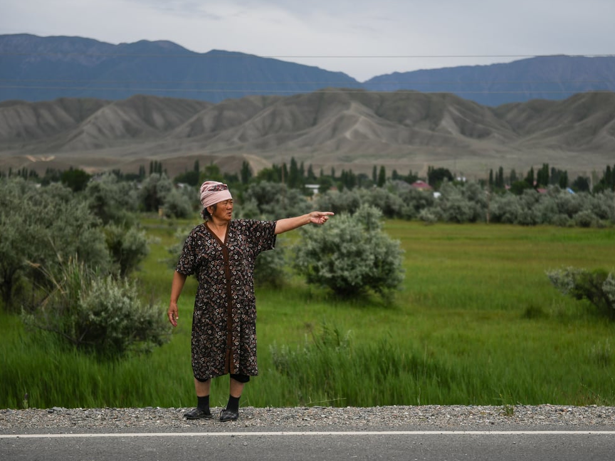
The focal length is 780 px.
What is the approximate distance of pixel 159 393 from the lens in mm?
9916

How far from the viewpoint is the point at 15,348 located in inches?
487

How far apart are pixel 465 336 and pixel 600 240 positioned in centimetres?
3554

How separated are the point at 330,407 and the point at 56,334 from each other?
19.7ft

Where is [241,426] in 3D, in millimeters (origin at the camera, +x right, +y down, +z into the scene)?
(-617, 1821, 7263)

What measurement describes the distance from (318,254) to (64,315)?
12.2m

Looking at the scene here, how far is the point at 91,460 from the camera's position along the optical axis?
6164mm

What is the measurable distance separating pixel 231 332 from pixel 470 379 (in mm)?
4569

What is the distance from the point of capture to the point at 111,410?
320 inches

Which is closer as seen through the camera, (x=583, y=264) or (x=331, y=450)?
(x=331, y=450)

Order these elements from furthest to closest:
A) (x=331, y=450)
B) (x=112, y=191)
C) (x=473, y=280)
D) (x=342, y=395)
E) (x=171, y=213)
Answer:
(x=171, y=213) > (x=112, y=191) > (x=473, y=280) > (x=342, y=395) > (x=331, y=450)

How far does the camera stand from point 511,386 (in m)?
10.3

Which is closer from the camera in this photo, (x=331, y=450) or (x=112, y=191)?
(x=331, y=450)

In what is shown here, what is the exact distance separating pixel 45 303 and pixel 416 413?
889 centimetres

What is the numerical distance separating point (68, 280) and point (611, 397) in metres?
8.53

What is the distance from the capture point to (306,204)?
75.5 metres

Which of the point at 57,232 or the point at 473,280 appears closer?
the point at 57,232

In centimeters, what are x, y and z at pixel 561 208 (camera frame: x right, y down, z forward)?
(2515, -220, 7650)

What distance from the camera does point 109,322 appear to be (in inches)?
478

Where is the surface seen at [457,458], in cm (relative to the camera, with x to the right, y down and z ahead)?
(119, 181, 613)

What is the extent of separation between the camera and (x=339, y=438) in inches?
265

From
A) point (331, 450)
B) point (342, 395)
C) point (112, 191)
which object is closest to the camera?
point (331, 450)

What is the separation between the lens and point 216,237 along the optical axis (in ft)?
24.6
